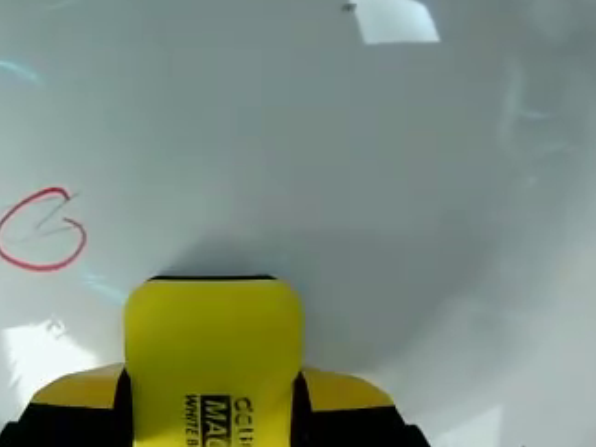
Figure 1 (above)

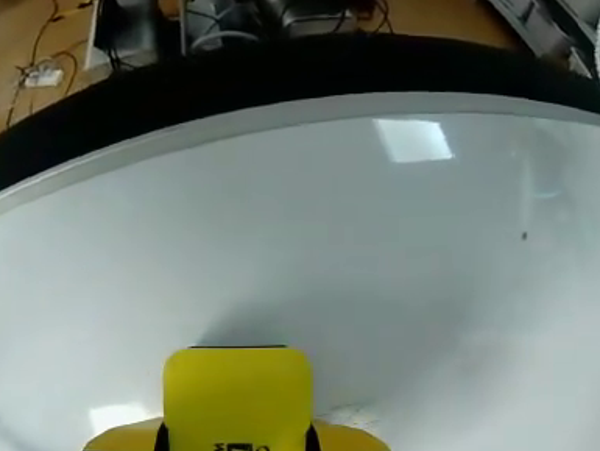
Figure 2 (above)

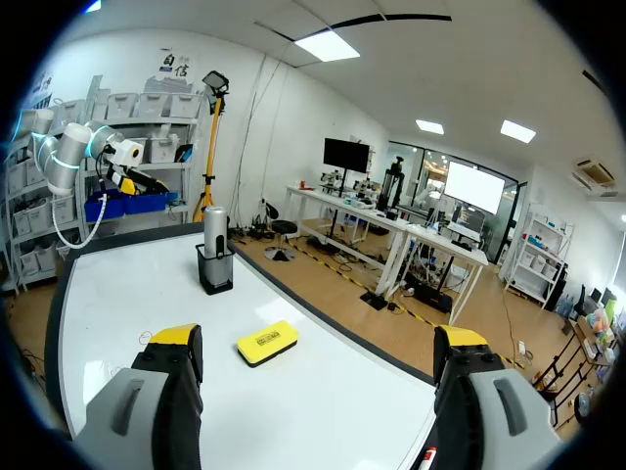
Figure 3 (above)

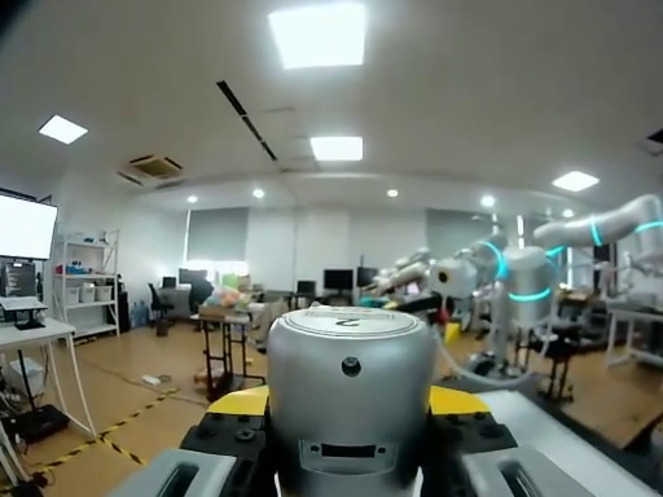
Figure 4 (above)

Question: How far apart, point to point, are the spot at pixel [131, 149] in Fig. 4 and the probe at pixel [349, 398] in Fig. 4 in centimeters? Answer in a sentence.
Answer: My estimate is 397.6 centimeters.

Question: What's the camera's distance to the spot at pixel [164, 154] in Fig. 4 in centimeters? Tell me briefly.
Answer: Close to 306.0 centimeters.

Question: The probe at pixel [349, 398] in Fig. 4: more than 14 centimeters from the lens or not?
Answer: No.

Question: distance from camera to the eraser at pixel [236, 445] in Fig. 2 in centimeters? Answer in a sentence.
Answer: The eraser at pixel [236, 445] in Fig. 2 sits about 8.0 centimeters away.

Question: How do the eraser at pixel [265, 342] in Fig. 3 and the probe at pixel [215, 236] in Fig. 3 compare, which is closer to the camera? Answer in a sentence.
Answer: The eraser is closest.

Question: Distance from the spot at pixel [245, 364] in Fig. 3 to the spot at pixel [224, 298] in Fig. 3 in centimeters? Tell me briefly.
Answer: ~18.7 centimeters

